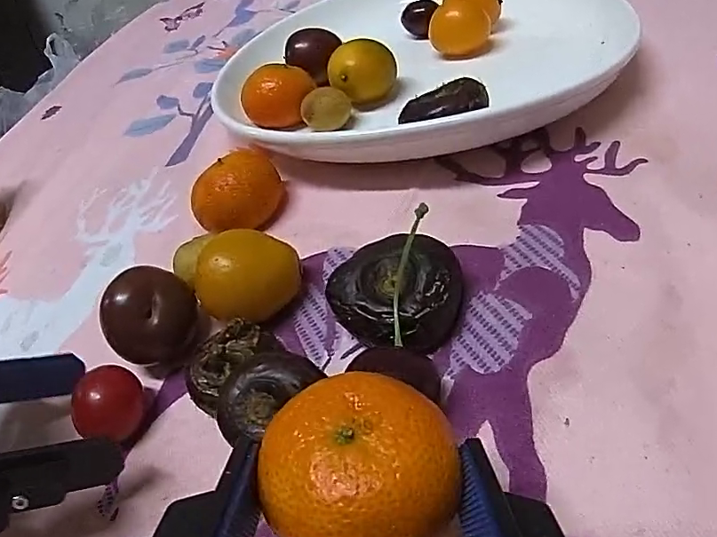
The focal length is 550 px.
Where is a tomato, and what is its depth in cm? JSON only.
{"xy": [107, 401], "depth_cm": 18.4}
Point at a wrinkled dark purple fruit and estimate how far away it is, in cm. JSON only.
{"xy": [418, 12], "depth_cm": 32.6}
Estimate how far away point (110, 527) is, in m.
0.17
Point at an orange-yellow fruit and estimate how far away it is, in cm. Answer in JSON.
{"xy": [359, 469], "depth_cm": 9.9}
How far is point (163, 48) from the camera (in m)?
0.50
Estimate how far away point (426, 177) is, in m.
0.24
